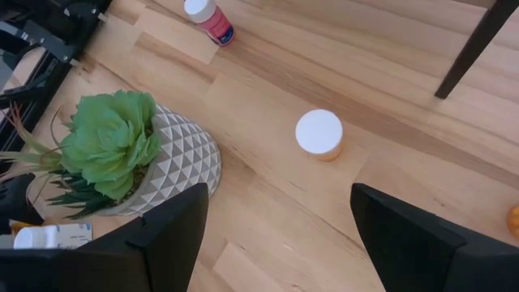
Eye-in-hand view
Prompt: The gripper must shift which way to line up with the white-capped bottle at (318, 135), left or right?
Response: right

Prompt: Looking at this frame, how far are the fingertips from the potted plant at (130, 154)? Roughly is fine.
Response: ~174 millimetres

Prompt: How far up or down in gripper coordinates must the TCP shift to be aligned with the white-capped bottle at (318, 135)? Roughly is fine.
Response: 24 millimetres down

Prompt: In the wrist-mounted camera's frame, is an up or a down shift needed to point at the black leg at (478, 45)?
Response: up

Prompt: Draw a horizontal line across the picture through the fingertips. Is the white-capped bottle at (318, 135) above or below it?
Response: above

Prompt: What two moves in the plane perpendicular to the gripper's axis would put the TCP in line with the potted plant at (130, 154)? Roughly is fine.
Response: 123 millimetres left / 31 millimetres down

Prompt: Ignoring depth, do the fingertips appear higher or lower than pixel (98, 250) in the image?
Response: higher

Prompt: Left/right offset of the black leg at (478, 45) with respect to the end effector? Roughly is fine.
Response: 149 millimetres right

